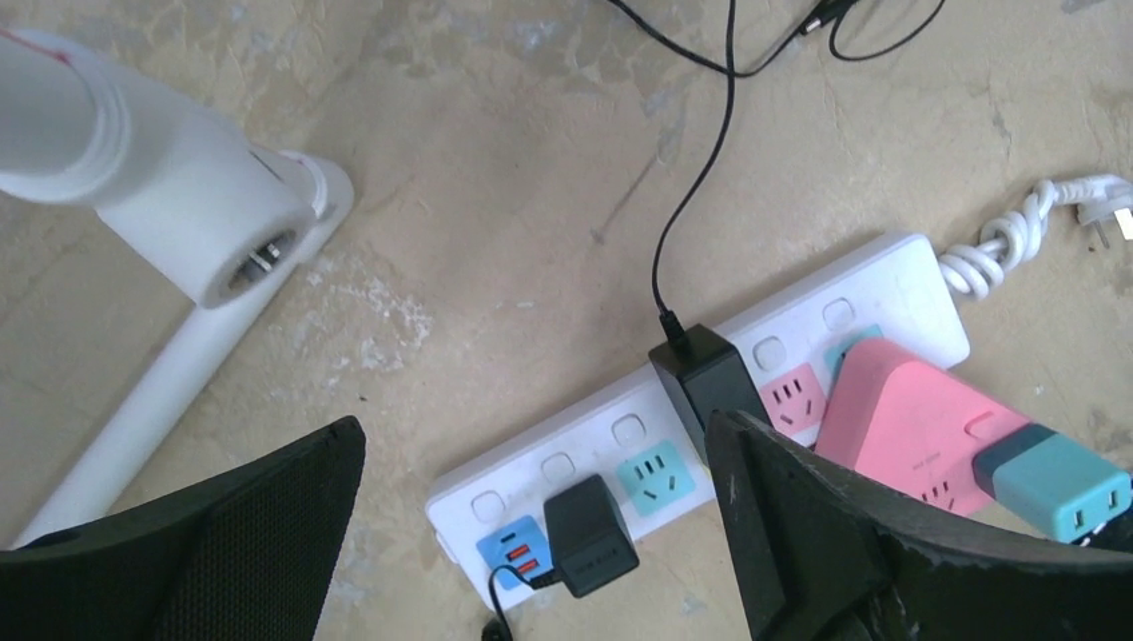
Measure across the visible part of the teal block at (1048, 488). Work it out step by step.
Actual size ≈ 4.4 cm
Edge pixels: (1028, 521), (1076, 444)
Apparent size = √((1076 - 1028)² + (521 - 444)²) = 91 px
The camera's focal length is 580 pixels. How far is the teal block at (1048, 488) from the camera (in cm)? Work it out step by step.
Distance from the camera = focal length × actual size / apparent size = 580 × 4.4 / 91 = 28.0 cm
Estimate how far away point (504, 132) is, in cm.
29.9
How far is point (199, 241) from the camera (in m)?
0.132
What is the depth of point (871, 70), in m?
0.310
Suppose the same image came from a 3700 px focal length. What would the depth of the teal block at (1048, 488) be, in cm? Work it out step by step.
Distance from the camera = focal length × actual size / apparent size = 3700 × 4.4 / 91 = 178.9 cm
